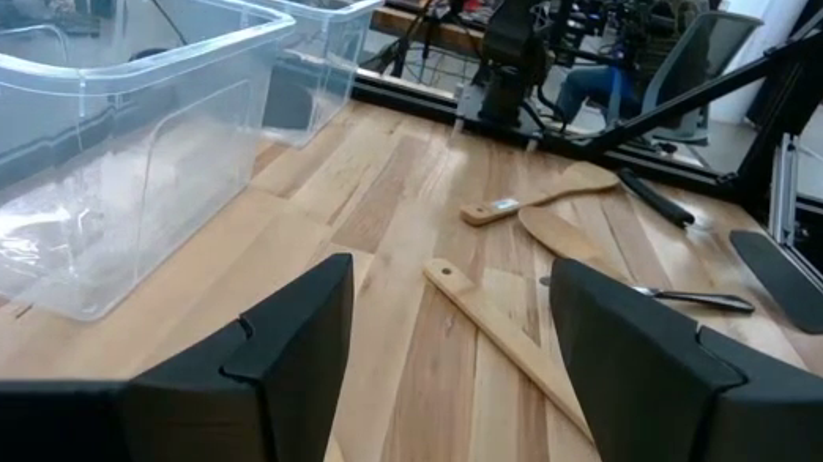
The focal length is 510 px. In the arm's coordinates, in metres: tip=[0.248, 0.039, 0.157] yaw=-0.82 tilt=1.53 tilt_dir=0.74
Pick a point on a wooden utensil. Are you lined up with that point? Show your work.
Wooden utensil: pixel (510, 336)
Where the gripper would land if lowered straight down: below the picture
Error right in the picture: about 0.096 m
Error up in the picture: about 0.206 m
Picture right, in the arm's axes = (cos(yaw), sin(yaw)) = (cos(-0.82), sin(-0.82)) = (0.682, -0.731)
Picture up, in the arm's axes = (-sin(yaw), cos(yaw)) = (0.731, 0.682)
Move = error right * picture right + error up * picture up = 0.096 * (0.682, -0.731) + 0.206 * (0.731, 0.682) = (0.216, 0.070) m
New position = tip + move = (0.248, 0.039) + (0.216, 0.070) = (0.464, 0.109) m
Length of the move = sqrt(0.216^2 + 0.070^2) = 0.227 m
Lined up (within 0.02 m)? 0.227 >= 0.02, so no
